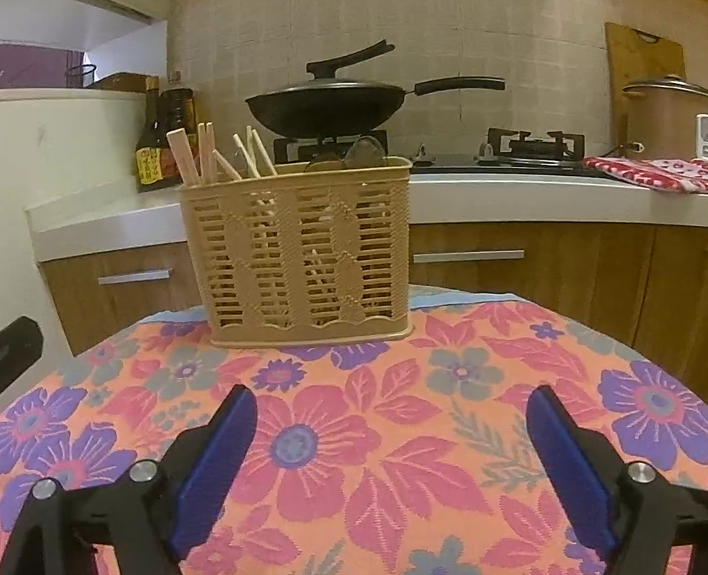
Which of the beige slotted utensil basket @ (305,255) or the floral cloth @ (391,483) is the shorter distance from the camera?

The floral cloth

In this picture, how far from the camera is pixel (227,264)?

308 mm

Need the closer of pixel (154,335) and pixel (535,353) to the camera.

Pixel (535,353)

Estimate the true distance between the beige slotted utensil basket @ (305,255) and the floral cloth @ (391,483).

180 mm

Which is closest to the camera between pixel (471,7) and pixel (325,513)?

Pixel (325,513)

is the camera less than 80 mm away from pixel (365,501)
Yes or no?

No

How far is it from pixel (535,353) over to pixel (471,7)?

984 mm

